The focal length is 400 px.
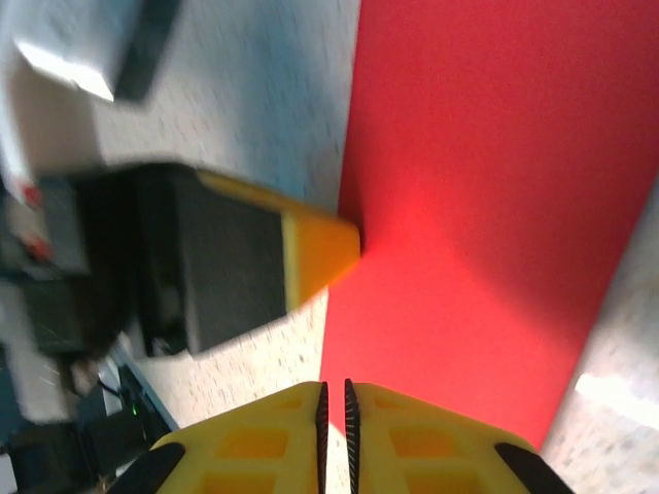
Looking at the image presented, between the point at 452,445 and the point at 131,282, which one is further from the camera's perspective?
the point at 131,282

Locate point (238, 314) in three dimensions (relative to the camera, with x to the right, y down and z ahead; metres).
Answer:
(-0.030, 0.021, 0.131)

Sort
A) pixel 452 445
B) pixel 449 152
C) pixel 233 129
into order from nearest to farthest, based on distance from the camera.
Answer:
pixel 452 445, pixel 449 152, pixel 233 129

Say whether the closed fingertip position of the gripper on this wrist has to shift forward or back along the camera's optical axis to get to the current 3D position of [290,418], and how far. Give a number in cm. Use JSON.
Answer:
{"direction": "back", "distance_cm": 2.2}

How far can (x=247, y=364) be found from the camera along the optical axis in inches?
10.16

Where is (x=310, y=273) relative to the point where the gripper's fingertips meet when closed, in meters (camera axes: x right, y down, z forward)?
(-0.008, -0.027, 0.042)

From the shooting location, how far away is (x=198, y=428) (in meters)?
0.068

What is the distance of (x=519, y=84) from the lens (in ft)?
0.339

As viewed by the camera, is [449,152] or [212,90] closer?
[449,152]

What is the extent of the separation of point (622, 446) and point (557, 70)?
96 mm

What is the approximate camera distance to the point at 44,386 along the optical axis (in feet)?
0.340

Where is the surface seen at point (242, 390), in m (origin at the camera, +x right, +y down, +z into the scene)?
(-0.060, 0.095, 0.273)

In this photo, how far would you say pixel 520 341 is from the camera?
0.117m

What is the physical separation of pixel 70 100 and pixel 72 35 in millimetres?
27

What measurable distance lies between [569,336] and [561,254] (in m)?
0.022

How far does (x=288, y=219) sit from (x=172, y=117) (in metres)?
0.190

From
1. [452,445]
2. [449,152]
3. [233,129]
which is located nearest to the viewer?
[452,445]

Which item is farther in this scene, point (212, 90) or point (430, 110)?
point (212, 90)

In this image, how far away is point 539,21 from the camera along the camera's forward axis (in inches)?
3.83

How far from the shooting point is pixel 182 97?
25.2 cm

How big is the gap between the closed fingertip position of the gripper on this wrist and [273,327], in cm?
13.6

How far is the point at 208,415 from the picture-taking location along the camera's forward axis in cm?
33.7

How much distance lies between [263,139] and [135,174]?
0.079m

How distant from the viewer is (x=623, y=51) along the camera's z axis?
0.087 metres

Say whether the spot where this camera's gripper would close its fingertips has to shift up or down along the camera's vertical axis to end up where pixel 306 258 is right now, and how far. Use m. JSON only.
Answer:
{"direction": "up", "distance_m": 0.032}

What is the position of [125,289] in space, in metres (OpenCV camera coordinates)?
(-0.065, 0.012, 0.126)
